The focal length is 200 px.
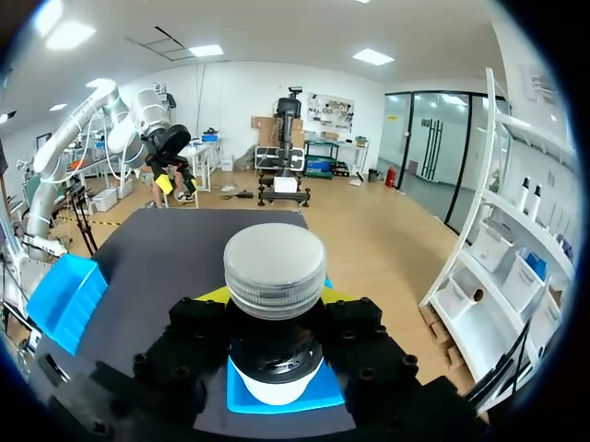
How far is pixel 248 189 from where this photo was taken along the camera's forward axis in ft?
10.07

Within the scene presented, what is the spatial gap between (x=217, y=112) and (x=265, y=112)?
1.09m

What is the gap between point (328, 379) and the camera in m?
0.21

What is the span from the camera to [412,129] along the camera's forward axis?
313.2 cm

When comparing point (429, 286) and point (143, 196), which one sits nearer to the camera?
point (429, 286)

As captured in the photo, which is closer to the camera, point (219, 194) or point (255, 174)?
point (219, 194)

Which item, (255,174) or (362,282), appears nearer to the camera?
(362,282)

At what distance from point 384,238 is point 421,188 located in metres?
2.00

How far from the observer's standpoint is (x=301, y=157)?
3.65m

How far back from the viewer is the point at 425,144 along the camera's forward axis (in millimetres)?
2860

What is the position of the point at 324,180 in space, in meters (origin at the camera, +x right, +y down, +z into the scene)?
(0.799, -0.715, 3.821)

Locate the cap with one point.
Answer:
[275,269]

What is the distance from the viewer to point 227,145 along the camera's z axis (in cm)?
403.6

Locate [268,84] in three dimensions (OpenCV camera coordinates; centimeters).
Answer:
(-33.7, -287.5, 355.5)

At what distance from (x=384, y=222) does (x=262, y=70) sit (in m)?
3.89

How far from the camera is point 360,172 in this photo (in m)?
4.36

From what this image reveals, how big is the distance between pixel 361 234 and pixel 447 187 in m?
2.05

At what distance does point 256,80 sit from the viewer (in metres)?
3.49
